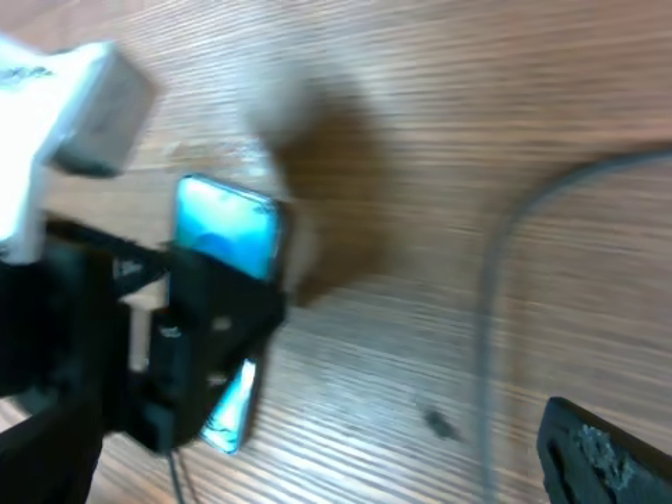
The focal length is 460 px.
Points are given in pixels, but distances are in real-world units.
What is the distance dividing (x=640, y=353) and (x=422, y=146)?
102 millimetres

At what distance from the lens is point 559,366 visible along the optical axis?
0.162 meters

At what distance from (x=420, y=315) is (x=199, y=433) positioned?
0.310 feet

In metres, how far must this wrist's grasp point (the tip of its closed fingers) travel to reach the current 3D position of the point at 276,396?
0.147

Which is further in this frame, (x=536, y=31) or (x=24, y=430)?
(x=536, y=31)

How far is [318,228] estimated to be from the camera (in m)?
0.206

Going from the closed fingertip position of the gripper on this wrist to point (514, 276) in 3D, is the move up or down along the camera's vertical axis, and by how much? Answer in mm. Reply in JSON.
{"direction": "up", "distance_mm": 26}

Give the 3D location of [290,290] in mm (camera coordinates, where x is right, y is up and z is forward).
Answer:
(-22, -19, 219)

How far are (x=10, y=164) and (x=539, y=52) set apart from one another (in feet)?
0.558

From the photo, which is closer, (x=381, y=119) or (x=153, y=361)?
(x=153, y=361)

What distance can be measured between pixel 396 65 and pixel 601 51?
0.225ft

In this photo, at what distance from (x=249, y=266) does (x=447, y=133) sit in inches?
4.32

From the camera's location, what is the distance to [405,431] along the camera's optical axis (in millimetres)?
198

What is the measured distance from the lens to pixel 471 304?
0.175 meters

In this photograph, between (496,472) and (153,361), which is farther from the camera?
(496,472)

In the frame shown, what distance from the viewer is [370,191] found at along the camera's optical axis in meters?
0.190

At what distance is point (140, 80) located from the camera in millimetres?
151

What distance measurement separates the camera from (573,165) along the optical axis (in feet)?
0.495

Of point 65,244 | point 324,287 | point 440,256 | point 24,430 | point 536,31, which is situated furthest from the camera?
point 324,287

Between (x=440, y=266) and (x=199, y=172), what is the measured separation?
137 millimetres

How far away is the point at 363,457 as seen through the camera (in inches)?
8.33

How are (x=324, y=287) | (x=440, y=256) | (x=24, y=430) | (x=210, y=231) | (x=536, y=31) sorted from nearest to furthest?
(x=24, y=430), (x=536, y=31), (x=440, y=256), (x=324, y=287), (x=210, y=231)

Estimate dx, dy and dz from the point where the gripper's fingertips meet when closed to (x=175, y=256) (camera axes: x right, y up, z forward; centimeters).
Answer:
(-4.8, 3.3, 4.9)

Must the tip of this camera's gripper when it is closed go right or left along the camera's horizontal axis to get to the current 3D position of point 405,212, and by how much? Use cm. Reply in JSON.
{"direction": "right", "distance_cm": 3.1}

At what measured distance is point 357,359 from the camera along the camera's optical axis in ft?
0.673

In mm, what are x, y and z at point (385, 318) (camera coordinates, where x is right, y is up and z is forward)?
(21, -28, 195)

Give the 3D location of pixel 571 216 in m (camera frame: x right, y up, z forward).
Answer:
(0.079, 0.012, 0.153)
